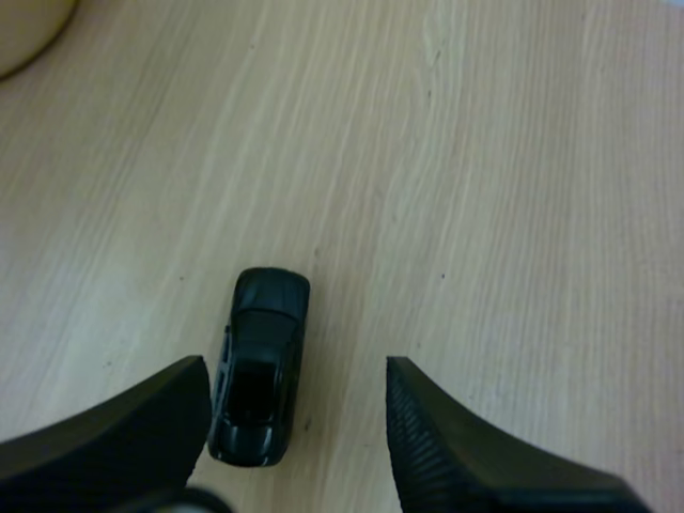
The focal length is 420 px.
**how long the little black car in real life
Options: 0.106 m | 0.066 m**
0.066 m

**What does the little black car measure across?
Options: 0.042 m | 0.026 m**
0.026 m

